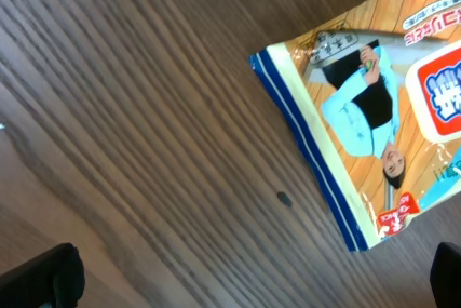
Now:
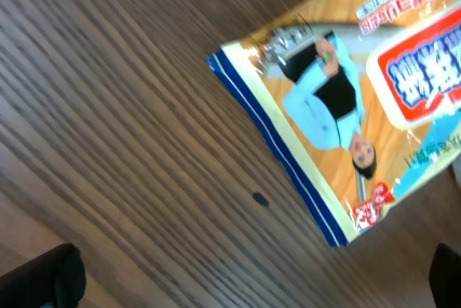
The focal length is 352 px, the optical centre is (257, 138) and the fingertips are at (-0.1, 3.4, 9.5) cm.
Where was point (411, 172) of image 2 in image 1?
[439, 185]
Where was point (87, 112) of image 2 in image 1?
[125, 101]
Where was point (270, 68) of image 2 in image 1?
[312, 72]
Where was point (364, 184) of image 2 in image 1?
[392, 193]
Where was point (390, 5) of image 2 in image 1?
[435, 19]
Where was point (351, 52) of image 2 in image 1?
[393, 62]
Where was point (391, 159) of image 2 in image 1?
[420, 171]
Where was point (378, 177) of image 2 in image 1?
[405, 188]
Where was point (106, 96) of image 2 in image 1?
[145, 86]
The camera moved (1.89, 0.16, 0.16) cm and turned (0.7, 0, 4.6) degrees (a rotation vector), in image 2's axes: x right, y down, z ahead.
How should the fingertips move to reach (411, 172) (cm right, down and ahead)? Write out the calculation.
In image 1: (439, 185)
Lens distortion: small
Corrected for the turn = (439, 185) rotated by (-0.7, 0, -4.6) degrees = (443, 175)
Parallax in x = 443 - 411 = 32 px
Pixels from centre = 443 - 257 = 186 px
Depth = (focal length · move right - pixels from centre · move ahead) / parallax = (352 · 1.89 - 186 · 0.16) / 32 = (665.28 - 29.76) / 32 = 635.52 / 32 = 19.9 cm
Right of the camera = (x - centre x) · depth / focal length = (411 - 257) · 19.9 / 352 = 8.7 cm
Down from the camera = (y - centre y) · depth / focal length = (172 - 138) · 19.9 / 352 = 1.9 cm
From the fingertips = (right, down, depth) - fingertips = (8.7, 1.9, 19.9) - (-0.1, 3.4, 9.5) = (8.8, -1.5, 10.4) cm
Between the fingers? no
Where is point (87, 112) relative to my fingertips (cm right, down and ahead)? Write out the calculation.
In image 1: (125, 101)
Lens distortion: small
Corrected for the turn = (125, 101) rotated by (-0.7, 0, -4.6) degrees = (123, 116)
Parallax in x = 123 - 87 = 36 px
Pixels from centre = 123 - 257 = -134 px
Depth = (focal length · move right - pixels from centre · move ahead) / parallax = (352 · 1.89 - (-134) · 0.16) / 36 = (665.28 - (-21.44)) / 36 = 686.72 / 36 = 19.1 cm
Right of the camera = (x - centre x) · depth / focal length = (87 - 257) · 19.1 / 352 = -9.2 cm
Down from the camera = (y - centre y) · depth / focal length = (112 - 138) · 19.1 / 352 = -1.4 cm
From the fingertips = (right, down, depth) - fingertips = (-9.2, -1.4, 19.1) - (-0.1, 3.4, 9.5) = (-9.1, -4.8, 9.6) cm
Between the fingers? no
